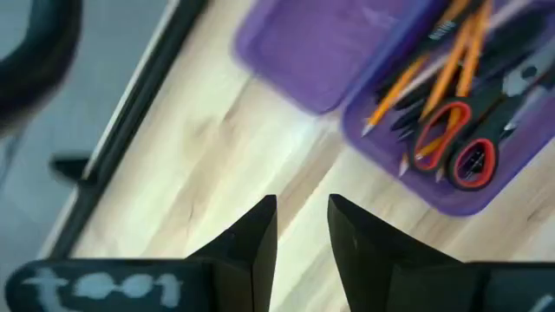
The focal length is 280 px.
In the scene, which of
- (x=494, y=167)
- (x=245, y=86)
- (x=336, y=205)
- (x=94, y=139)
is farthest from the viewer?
(x=94, y=139)

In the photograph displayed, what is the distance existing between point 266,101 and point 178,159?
13.2 centimetres

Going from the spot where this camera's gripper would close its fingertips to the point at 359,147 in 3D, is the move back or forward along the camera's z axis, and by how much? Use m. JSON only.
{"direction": "forward", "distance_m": 0.161}

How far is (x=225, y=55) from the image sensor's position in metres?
0.314

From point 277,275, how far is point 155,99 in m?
0.255

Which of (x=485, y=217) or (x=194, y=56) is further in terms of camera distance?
(x=194, y=56)

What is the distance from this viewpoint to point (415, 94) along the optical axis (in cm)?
25.1

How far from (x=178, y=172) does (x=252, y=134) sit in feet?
0.358

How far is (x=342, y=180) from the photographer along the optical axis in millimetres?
283

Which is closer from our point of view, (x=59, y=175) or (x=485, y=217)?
(x=485, y=217)

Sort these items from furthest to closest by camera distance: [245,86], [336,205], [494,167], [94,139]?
[94,139]
[245,86]
[494,167]
[336,205]

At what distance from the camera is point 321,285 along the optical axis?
11.69 inches

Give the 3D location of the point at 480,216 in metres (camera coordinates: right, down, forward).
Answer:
(0.180, 0.051, 0.248)

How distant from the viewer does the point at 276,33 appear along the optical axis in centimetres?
29.5

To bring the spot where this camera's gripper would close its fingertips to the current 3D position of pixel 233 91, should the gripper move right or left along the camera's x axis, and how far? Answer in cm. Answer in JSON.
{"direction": "left", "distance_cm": 6.1}

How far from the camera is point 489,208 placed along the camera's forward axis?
24.6 centimetres

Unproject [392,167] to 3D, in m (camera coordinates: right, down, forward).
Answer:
(0.105, 0.008, 0.261)

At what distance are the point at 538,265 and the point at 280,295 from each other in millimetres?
310

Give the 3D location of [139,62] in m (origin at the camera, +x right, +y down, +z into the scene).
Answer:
(-0.168, -0.115, 0.335)

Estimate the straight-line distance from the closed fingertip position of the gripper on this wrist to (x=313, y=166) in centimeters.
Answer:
18.4

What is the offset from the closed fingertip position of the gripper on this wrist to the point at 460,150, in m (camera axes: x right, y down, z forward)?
(0.137, -0.026, 0.117)

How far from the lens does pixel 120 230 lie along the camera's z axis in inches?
14.81

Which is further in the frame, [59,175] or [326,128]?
[59,175]

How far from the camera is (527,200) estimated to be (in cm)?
23.7

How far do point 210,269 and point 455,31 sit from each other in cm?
28.4

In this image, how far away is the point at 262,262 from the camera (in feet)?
0.220

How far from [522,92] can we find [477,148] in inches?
2.14
